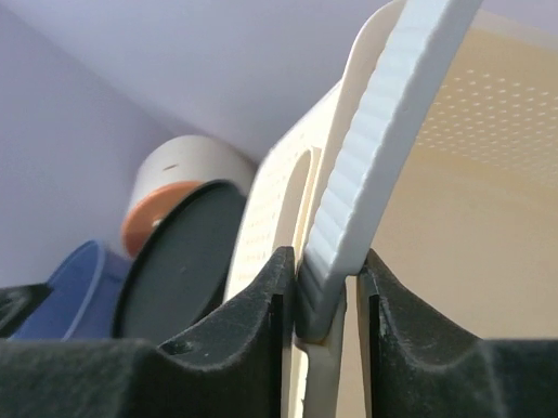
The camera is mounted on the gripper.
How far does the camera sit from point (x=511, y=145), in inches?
roughly 10.3 in
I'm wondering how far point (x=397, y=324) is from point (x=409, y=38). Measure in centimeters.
roughly 7.3 cm
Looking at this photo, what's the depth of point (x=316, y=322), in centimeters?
roughly 12.3 cm
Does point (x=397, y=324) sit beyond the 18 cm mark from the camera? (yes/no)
no
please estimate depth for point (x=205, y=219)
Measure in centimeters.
roughly 57.6 cm
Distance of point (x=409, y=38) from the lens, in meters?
roughly 0.115 m
